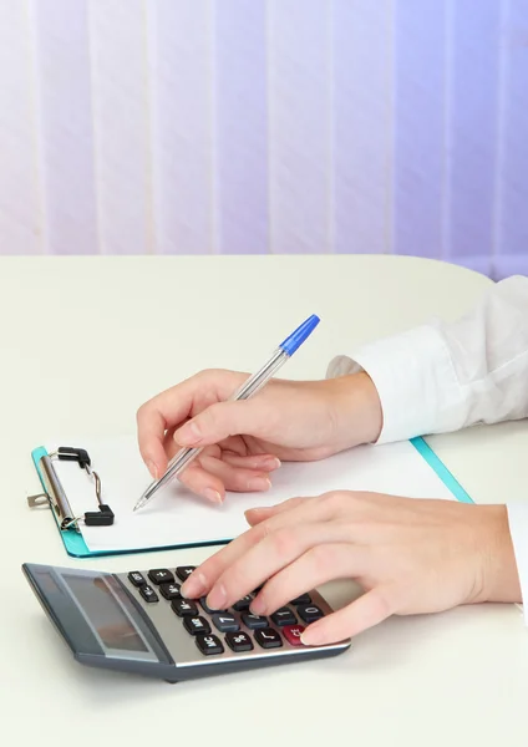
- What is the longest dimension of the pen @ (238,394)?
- 0.164 m.
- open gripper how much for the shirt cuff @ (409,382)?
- 0.081 m.
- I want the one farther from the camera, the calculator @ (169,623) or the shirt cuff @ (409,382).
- The shirt cuff.
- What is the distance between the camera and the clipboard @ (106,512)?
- 1.064 m.
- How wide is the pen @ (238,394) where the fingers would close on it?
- 0.009 m.
